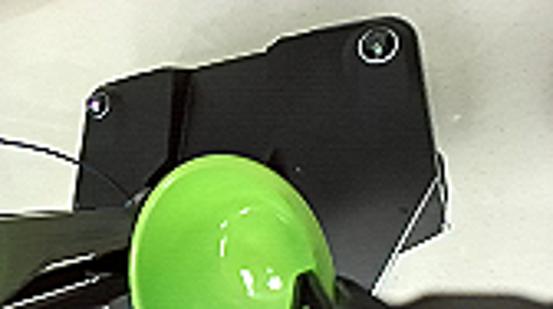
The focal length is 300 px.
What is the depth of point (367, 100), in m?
0.41
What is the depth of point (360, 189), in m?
0.40
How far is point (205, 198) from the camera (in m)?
0.18
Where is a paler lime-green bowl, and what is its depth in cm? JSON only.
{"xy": [228, 238], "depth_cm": 18.6}
